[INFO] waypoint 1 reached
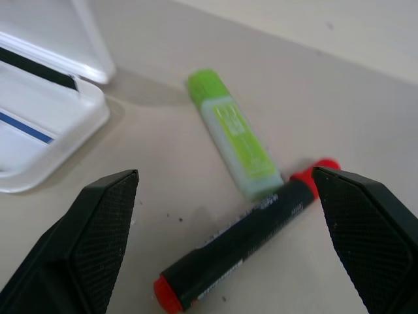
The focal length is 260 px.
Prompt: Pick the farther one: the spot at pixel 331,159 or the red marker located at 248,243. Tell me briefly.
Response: I think the spot at pixel 331,159.

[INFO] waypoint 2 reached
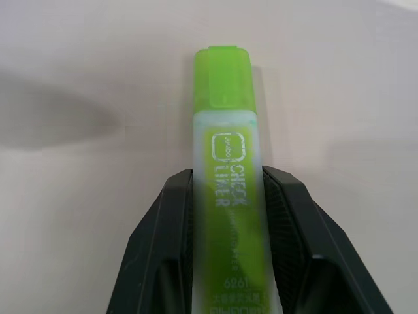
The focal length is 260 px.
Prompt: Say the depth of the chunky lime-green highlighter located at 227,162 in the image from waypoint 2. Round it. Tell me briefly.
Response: Approximately 9 centimeters.

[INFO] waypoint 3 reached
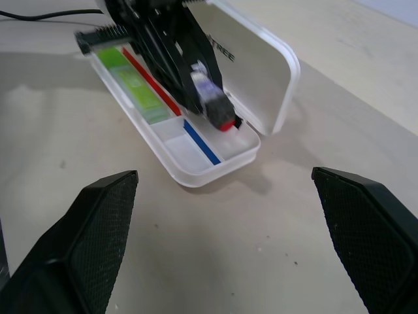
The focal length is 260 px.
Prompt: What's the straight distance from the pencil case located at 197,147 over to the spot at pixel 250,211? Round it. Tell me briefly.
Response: I get 7 centimeters.

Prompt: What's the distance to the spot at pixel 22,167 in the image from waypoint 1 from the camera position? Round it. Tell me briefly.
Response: I'd estimate 16 centimeters.

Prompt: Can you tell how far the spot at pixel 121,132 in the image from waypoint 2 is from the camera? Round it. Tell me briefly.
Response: It's roughly 12 centimeters from the lens.

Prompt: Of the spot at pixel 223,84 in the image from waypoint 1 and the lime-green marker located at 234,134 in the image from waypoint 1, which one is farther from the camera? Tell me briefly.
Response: Probably the spot at pixel 223,84 in the image from waypoint 1.

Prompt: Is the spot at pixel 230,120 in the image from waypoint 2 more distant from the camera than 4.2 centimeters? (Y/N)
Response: Y

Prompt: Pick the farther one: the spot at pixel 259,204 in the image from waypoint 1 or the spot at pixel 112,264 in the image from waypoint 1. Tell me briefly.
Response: The spot at pixel 259,204 in the image from waypoint 1 is the farther one.

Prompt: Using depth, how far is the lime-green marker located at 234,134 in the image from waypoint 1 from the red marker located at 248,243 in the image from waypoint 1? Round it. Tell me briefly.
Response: That's roughly 7 centimeters.

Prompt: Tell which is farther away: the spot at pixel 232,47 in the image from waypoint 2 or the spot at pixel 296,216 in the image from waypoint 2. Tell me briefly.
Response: It would be the spot at pixel 232,47 in the image from waypoint 2.

